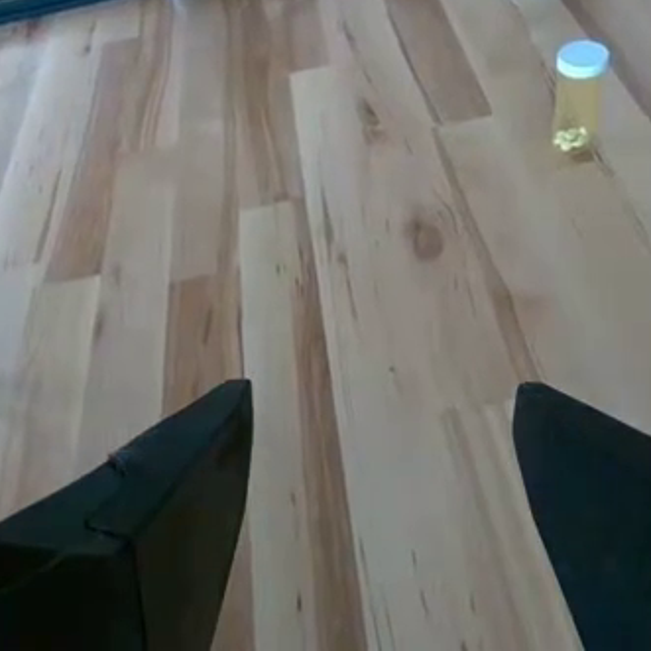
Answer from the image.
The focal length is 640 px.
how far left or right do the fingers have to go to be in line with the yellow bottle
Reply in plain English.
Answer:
The side-to-side move that centers the gripper on the yellow bottle is 123 mm right.
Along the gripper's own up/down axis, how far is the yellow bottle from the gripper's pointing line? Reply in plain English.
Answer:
The up/down offset of the yellow bottle from the tool axis, in the gripper's frame, is 63 mm up.
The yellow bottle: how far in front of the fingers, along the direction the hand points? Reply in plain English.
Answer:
Looking down the gripper's axis, the fingertips are behind the yellow bottle by 278 mm.
